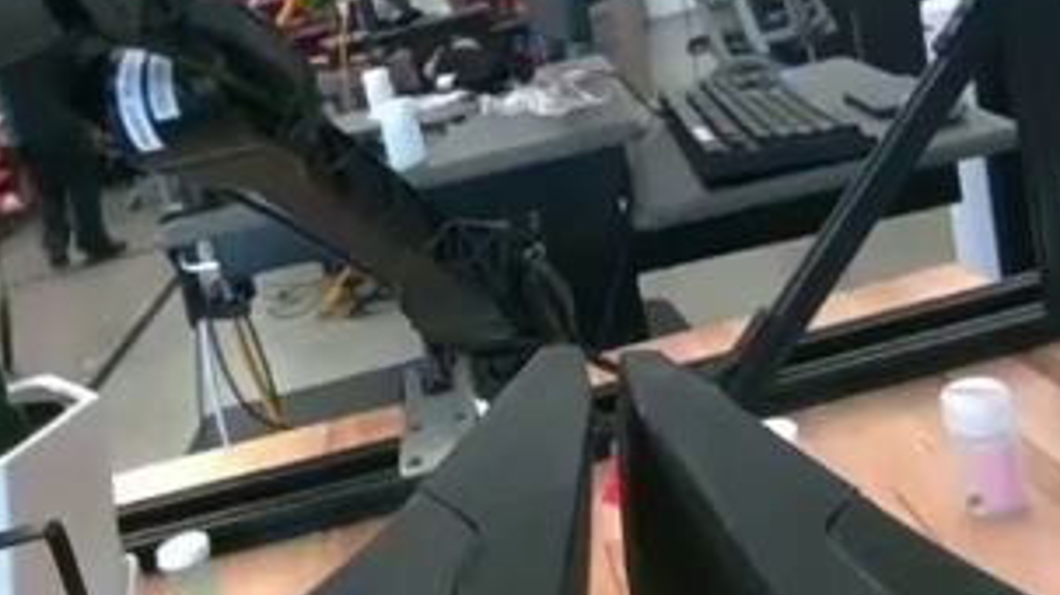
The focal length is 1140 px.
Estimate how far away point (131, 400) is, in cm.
315.2
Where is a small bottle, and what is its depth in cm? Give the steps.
Location: (974, 400)
Edge pixels: (975, 381), (992, 516)
Size in the image = √((992 − 975)² + (516 − 381)²) = 136 px
True size ≈ 6.7 cm
Depth = focal length × true size / size in the image = 1140 × 6.7 / 136 = 56.2 cm
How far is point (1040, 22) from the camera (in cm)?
67.3
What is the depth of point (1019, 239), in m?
0.782
